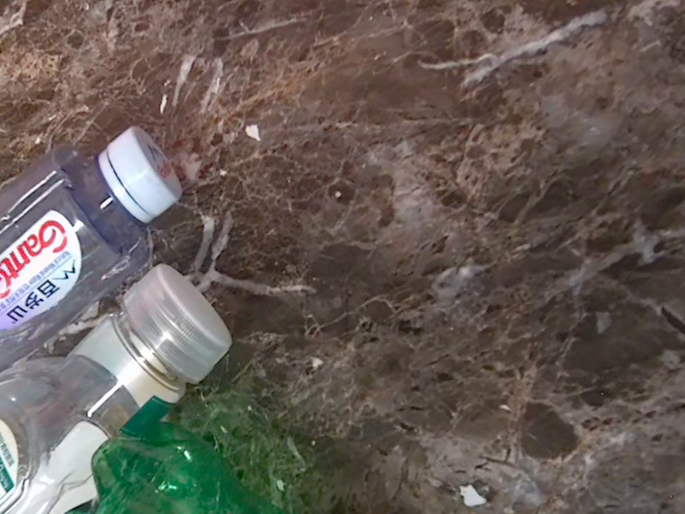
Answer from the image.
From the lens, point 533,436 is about 0.21m away.
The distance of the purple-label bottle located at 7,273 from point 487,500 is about 0.19m.
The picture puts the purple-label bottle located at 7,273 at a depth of 0.21m.
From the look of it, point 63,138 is 0.29m from the camera.
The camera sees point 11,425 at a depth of 0.19m.
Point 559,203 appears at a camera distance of 0.22m.
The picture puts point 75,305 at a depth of 0.23m.
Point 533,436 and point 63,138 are 0.24m apart.
